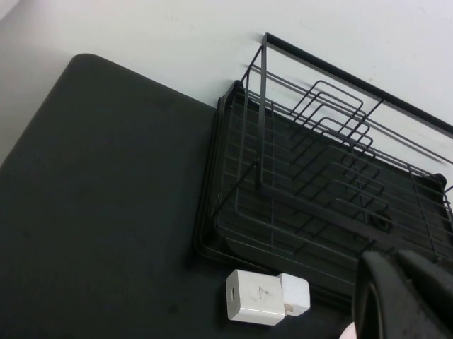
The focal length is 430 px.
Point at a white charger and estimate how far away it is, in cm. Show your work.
Location: (260, 298)
Endpoints: (226, 295), (309, 301)
Apparent size = √((309 - 226)² + (301 - 295)²) = 83 px
Physical size ≈ 9.6 cm
Distance from the camera = focal length × physical size / apparent size = 430 × 9.6 / 83 = 49.7 cm
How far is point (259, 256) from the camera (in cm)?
50.8
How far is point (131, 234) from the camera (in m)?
0.475
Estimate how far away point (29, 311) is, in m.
0.373
